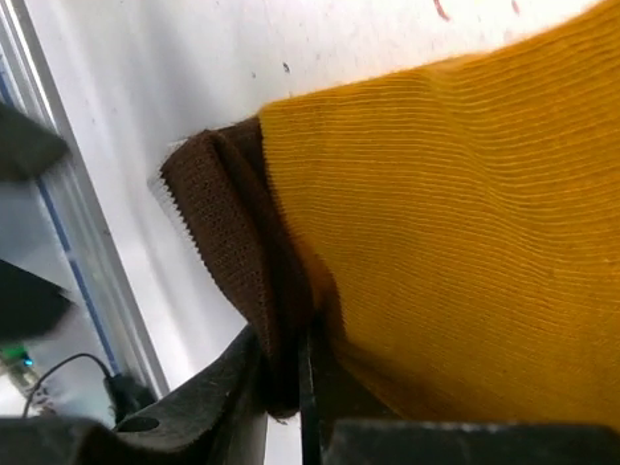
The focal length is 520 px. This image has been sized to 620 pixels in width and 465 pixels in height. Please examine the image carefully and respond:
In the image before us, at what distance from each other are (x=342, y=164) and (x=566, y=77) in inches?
1.84

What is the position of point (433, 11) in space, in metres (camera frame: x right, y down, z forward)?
(0.021, -0.038, 0.092)

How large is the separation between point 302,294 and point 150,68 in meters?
0.10

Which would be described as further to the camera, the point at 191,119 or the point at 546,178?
the point at 191,119

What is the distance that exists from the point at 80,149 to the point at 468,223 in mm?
216

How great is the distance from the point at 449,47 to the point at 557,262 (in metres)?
0.04

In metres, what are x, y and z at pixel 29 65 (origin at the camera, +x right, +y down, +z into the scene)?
(-0.139, -0.083, 0.261)

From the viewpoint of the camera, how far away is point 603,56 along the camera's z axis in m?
0.07

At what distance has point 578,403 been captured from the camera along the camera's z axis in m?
0.09

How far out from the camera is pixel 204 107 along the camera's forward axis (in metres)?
0.16

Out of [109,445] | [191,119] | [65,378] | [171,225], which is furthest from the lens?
[65,378]

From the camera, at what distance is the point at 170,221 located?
0.669ft

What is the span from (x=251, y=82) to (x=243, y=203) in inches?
1.36

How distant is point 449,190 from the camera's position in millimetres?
94

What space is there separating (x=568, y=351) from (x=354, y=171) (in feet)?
0.17

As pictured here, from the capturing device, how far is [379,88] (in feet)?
0.33

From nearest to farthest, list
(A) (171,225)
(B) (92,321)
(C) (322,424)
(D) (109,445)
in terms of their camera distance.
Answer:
1. (D) (109,445)
2. (C) (322,424)
3. (A) (171,225)
4. (B) (92,321)

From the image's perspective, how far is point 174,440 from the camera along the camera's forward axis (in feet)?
0.21

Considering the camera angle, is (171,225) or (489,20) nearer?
(489,20)

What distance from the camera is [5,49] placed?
11.05 inches

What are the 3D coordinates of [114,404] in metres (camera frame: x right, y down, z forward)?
(-0.129, 0.113, 0.335)

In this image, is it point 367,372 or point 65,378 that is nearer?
point 367,372

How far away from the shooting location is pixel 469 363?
0.10 metres
